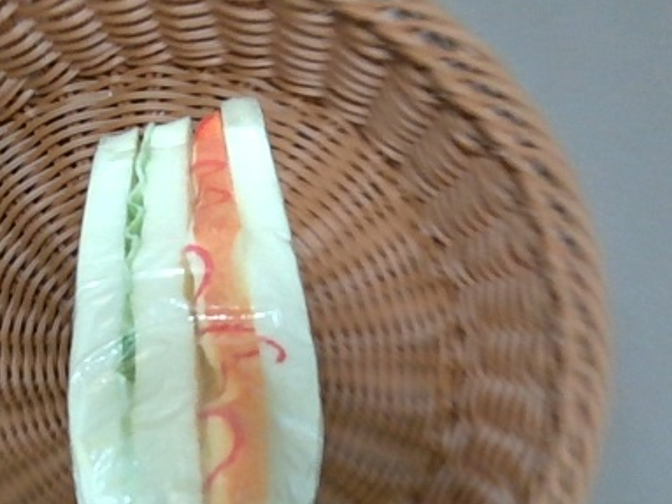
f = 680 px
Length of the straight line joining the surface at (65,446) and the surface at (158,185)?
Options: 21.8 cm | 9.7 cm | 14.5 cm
14.5 cm
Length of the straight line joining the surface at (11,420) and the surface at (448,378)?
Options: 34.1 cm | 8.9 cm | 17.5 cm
17.5 cm
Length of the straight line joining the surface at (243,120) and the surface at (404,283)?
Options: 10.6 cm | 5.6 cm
10.6 cm
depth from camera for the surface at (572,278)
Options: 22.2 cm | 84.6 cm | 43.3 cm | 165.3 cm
22.2 cm
